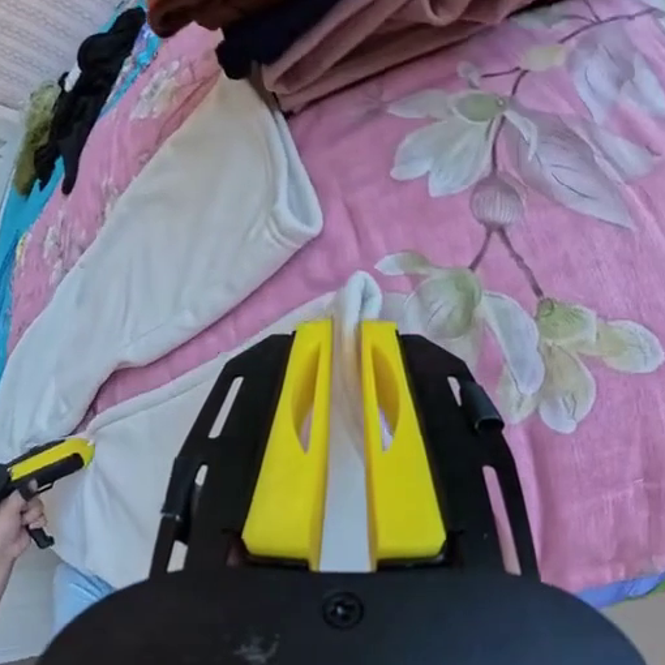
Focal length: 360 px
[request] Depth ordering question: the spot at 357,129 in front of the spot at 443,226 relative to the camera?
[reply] No
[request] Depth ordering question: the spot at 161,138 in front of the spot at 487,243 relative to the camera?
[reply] No
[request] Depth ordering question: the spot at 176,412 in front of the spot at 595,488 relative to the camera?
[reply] No
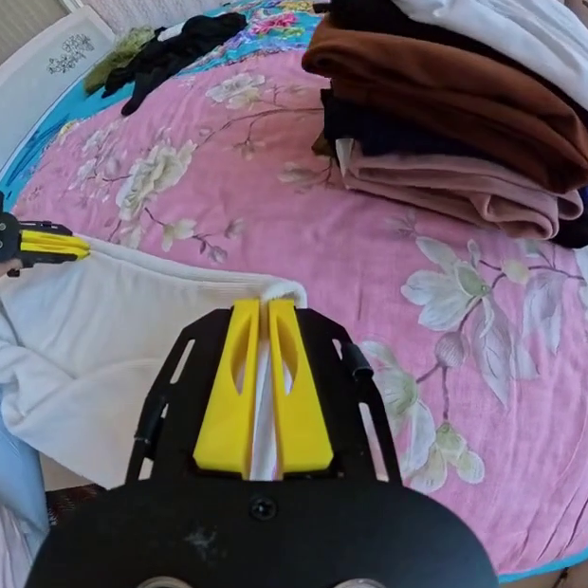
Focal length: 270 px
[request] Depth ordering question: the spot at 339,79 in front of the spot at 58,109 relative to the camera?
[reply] Yes
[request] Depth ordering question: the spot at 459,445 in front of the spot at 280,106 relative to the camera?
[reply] Yes
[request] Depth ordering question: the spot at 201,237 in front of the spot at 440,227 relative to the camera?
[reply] No
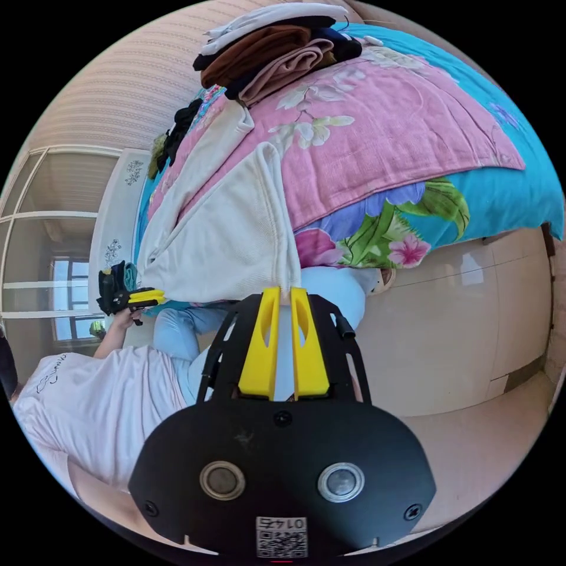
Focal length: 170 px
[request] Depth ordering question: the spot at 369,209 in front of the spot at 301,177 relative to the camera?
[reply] Yes
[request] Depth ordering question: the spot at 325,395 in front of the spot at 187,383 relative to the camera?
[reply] Yes
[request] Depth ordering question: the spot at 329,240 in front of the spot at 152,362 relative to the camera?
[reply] Yes
